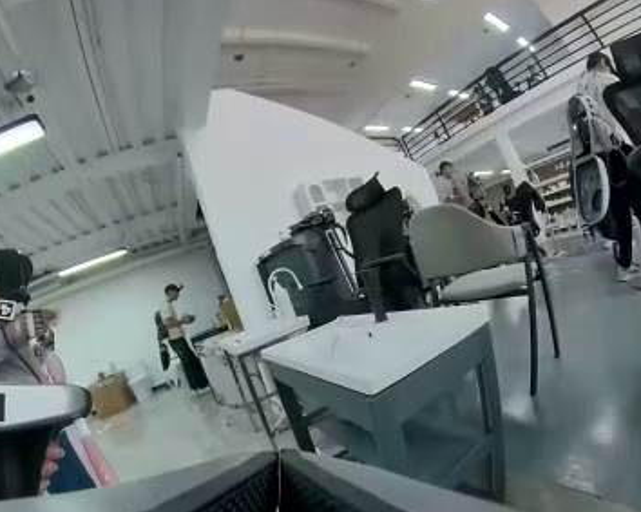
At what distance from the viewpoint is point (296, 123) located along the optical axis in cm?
383.2

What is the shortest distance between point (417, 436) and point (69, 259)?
5034mm

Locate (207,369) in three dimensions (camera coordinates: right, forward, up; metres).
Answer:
(-0.983, 2.109, -0.976)

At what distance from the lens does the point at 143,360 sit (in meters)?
3.941

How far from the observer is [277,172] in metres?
3.411

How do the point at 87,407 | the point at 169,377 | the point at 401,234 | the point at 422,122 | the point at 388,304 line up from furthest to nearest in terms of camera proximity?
the point at 422,122 > the point at 169,377 > the point at 401,234 > the point at 388,304 > the point at 87,407

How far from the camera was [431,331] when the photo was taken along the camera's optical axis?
620 millimetres

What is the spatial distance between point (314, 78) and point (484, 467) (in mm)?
7739

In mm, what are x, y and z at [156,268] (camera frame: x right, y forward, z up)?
(-2952, 4467, -135)

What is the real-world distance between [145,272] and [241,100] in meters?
3.267

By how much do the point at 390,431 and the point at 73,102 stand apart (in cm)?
268.9

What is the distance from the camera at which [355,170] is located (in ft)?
13.382

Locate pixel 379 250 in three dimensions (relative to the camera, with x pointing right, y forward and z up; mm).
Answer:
(353, 1674, 37)

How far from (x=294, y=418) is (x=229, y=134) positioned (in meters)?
3.269

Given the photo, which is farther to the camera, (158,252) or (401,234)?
(158,252)

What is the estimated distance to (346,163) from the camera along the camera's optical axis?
4038mm

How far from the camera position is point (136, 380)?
375.0 centimetres

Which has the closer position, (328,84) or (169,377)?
(169,377)

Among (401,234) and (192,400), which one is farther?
(192,400)

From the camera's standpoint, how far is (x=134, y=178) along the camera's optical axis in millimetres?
2820

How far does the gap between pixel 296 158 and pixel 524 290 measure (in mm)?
3201

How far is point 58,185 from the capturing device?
204.0 cm

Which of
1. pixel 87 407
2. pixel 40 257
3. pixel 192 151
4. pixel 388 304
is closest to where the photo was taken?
pixel 87 407
